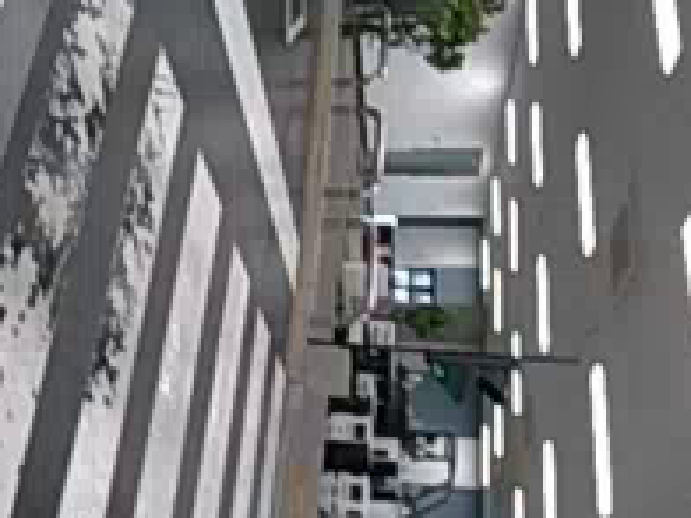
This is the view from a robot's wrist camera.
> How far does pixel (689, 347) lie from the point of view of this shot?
193.5 in
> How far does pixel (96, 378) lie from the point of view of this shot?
105.0 in
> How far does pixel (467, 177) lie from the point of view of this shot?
434.7 in
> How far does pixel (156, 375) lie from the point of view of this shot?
131.1 in
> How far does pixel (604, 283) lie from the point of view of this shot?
273.6 in
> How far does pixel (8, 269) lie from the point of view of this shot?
80.3 in
